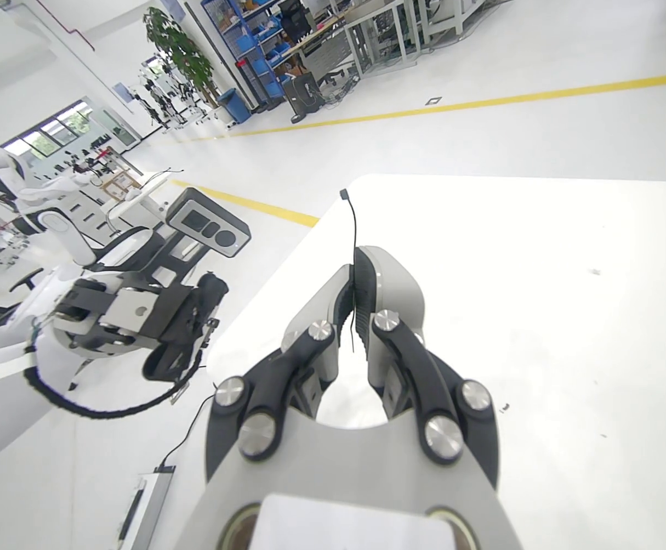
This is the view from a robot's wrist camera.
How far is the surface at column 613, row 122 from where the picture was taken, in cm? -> The depth is 112.5 cm.
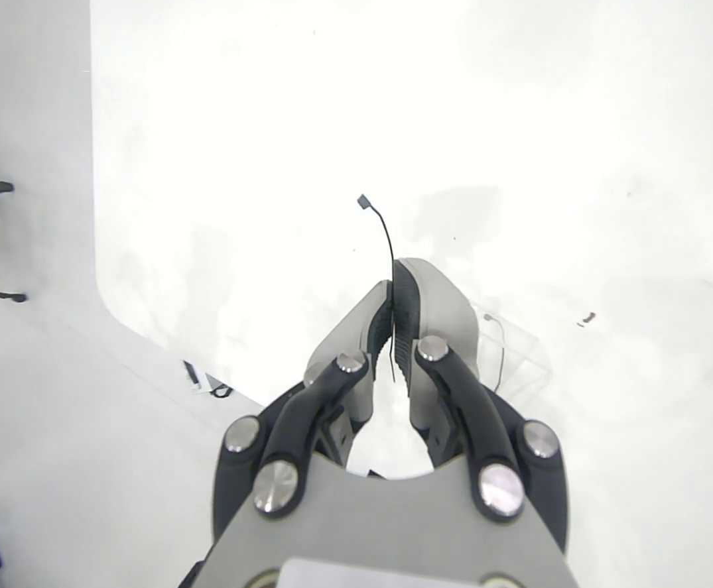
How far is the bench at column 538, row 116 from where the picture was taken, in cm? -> The depth is 15.7 cm.
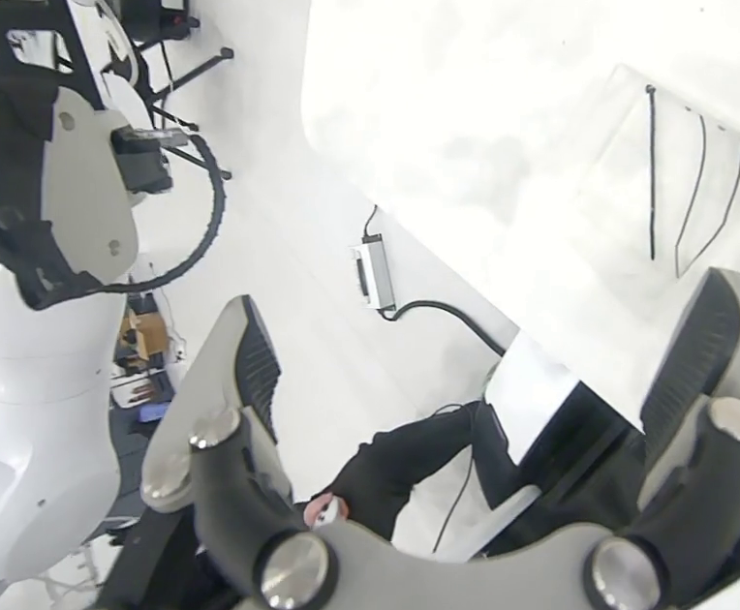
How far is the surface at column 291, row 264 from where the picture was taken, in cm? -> The depth is 225.9 cm.
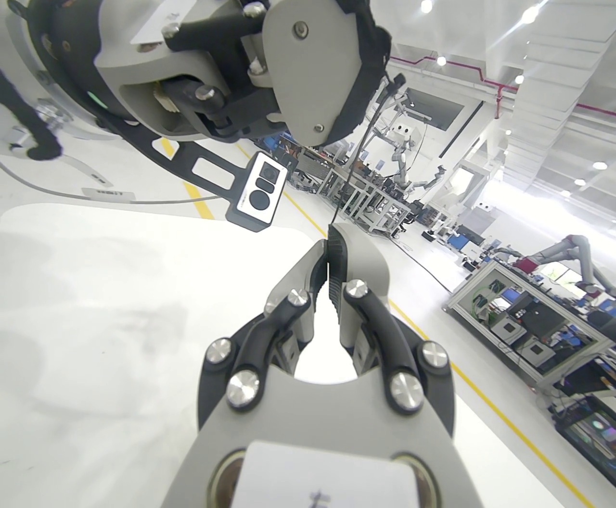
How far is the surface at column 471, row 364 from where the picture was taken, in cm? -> The depth is 209.9 cm.
